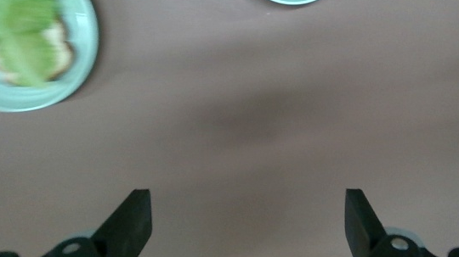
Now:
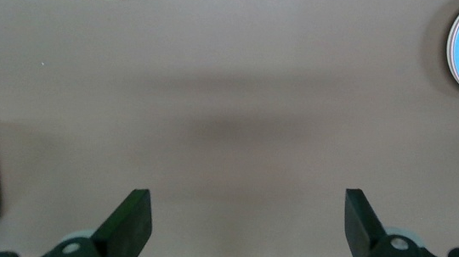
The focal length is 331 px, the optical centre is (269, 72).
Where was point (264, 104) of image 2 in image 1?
[282, 185]
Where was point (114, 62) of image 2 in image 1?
[82, 176]
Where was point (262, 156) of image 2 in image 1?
[292, 244]
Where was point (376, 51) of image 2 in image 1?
[411, 89]
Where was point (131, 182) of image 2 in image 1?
out of view
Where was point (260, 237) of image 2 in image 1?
out of view
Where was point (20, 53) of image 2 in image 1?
out of view
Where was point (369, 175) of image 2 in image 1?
[431, 238]
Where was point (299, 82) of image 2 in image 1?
[320, 149]
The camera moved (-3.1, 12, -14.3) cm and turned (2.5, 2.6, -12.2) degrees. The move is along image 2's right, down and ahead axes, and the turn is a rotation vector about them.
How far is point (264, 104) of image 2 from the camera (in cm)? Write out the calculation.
Same point in image 1: (282, 185)
Lens distortion: small
With the camera's turn undone = (282, 185) rotated by (-2.5, -2.6, 12.2) degrees = (241, 200)
Shift in y = 200 − 104 = 96 px
Pixels from centre = 200 − 72 = 128 px
Depth = (focal length × move down − pixels from centre × move ahead) ÷ shift = (331 × 12 − 128 × (-14.3)) ÷ 96 = (3972 − (-1830.4)) ÷ 96 = 5802.4 ÷ 96 = 60.4 cm
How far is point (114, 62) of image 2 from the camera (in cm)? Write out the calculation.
Same point in image 1: (82, 176)
Lens distortion: small
With the camera's turn undone = (82, 176) rotated by (-2.5, -2.6, 12.2) degrees = (39, 150)
Shift in y = 150 − 62 = 88 px
Pixels from centre = 150 − 72 = 78 px
Depth = (focal length × move down − pixels from centre × move ahead) ÷ shift = (331 × 12 − 78 × (-14.3)) ÷ 88 = (3972 − (-1115.4)) ÷ 88 = 5087.4 ÷ 88 = 57.8 cm
